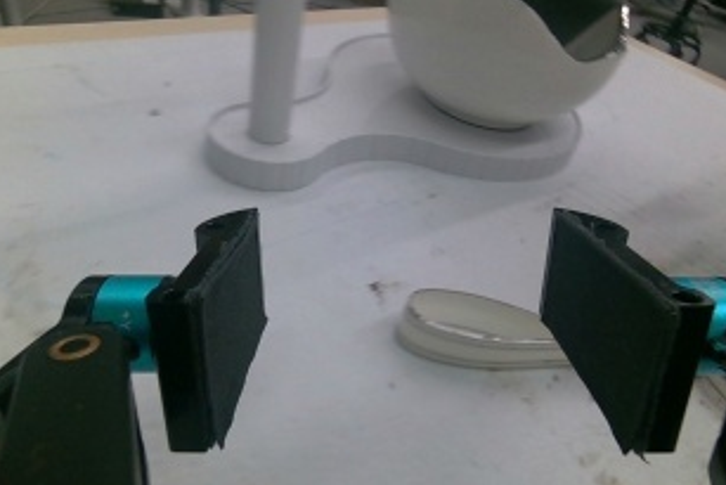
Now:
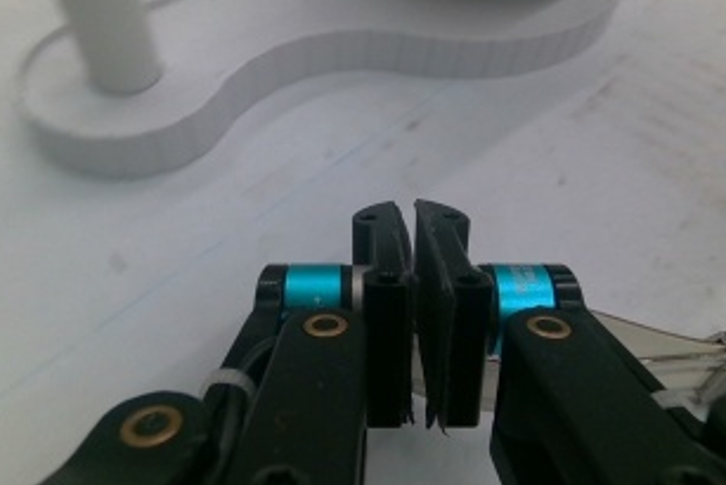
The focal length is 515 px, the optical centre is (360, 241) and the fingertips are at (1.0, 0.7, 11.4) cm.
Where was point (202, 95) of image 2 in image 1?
[311, 151]
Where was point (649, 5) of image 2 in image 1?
[595, 159]
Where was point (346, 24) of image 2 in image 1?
[399, 132]
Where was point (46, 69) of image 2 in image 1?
[224, 123]
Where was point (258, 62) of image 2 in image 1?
[345, 142]
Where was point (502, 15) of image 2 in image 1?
[497, 145]
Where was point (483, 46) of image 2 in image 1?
[483, 159]
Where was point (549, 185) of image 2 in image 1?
[514, 241]
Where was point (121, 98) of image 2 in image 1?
[265, 145]
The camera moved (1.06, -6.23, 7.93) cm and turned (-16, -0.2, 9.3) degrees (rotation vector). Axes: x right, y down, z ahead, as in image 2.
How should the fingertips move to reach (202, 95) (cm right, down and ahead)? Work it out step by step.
Match in image 1: (311, 151)
Lens distortion: small
Without the rotation = (311, 151) rotated by (16, 0.2, -9.3) degrees = (281, 2)
Disparity in y = 2 - 95 = -93 px
Pixels from centre = 2 - 241 = -239 px
Depth = (focal length * move down - pixels from centre * move ahead) / disparity = (515 * (-6.23) - (-239) * 7.93) / (-93) = (-3208.45 - (-1895.27)) / (-93) = -1313.18 / (-93) = 14.1 cm
Right of the camera = (x - centre x) * depth / focal length = (202 - 360) * 14.1 / 515 = -4.3 cm
Down from the camera = (y - centre y) * depth / focal length = (95 - 241) * 14.1 / 515 = -4.0 cm
Offset = (right, down, depth) - fingertips = (-4.3, -4.0, 14.1) - (1.0, 0.7, 11.4) = (-5.3, -4.7, 2.7) cm
Between the fingers? no
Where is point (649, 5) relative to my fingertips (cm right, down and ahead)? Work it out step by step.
Match in image 1: (595, 159)
Lens distortion: small
Without the rotation = (595, 159) rotated by (16, 0.2, -9.3) degrees = (591, -42)
Disparity in x = 591 - 649 = -58 px
Pixels from centre = 591 - 360 = 231 px
Depth = (focal length * move right - pixels from centre * move ahead) / disparity = (515 * 1.06 - 231 * 7.93) / (-58) = (545.9 - 1831.83) / (-58) = -1285.93 / (-58) = 22.2 cm
Right of the camera = (x - centre x) * depth / focal length = (649 - 360) * 22.2 / 515 = 12.5 cm
Down from the camera = (y - centre y) * depth / focal length = (5 - 241) * 22.2 / 515 = -10.2 cm
Offset = (right, down, depth) - fingertips = (12.5, -10.2, 22.2) - (1.0, 0.7, 11.4) = (11.5, -10.9, 10.8) cm
Between the fingers? no
